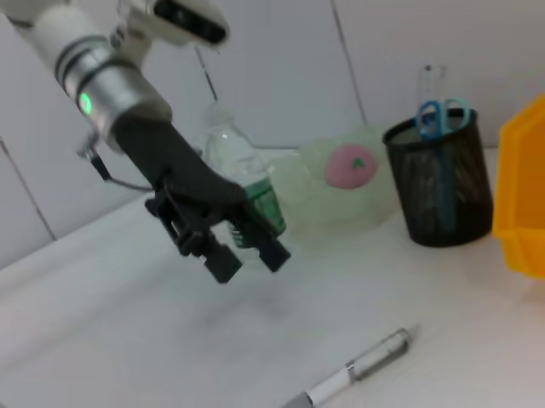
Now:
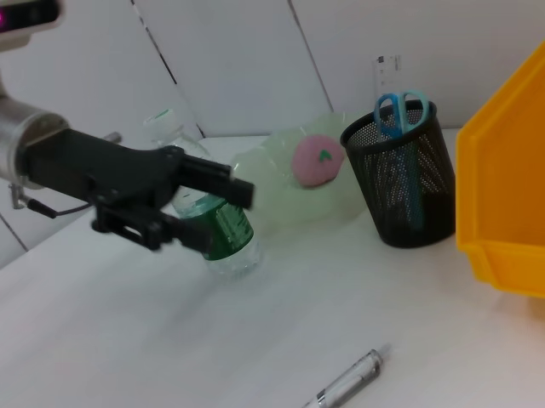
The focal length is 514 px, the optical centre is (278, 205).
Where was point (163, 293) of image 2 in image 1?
[193, 277]
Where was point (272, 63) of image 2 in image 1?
[312, 78]
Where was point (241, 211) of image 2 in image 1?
[277, 205]
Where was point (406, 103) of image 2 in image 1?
[448, 110]
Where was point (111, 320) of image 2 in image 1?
[142, 298]
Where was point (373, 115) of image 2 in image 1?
[414, 120]
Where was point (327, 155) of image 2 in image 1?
[360, 163]
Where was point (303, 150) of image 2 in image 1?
[338, 158]
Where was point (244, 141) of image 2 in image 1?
[276, 153]
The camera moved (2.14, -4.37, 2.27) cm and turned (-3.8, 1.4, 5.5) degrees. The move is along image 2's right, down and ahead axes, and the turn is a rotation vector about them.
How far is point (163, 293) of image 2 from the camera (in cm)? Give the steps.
Match in image 1: (193, 277)
Lens distortion: small
Corrected for the turn = (193, 277) rotated by (3.8, -1.4, -5.5) degrees = (186, 251)
Parallax in y = 251 - 293 = -42 px
Pixels from centre = 251 - 205 = 46 px
Depth = (focal length * move down - pixels from centre * move ahead) / parallax = (514 * (-4.37) - 46 * 2.27) / (-42) = (-2246.18 - 104.42) / (-42) = -2350.6 / (-42) = 56.0 cm
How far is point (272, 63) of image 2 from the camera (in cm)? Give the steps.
Match in image 1: (312, 78)
Lens distortion: small
Corrected for the turn = (312, 78) rotated by (3.8, -1.4, -5.5) degrees = (286, 39)
Parallax in y = 39 - 63 = -24 px
Pixels from centre = 39 - 205 = -166 px
Depth = (focal length * move down - pixels from centre * move ahead) / parallax = (514 * (-4.37) - (-166) * 2.27) / (-24) = (-2246.18 - (-376.82)) / (-24) = -1869.36 / (-24) = 77.9 cm
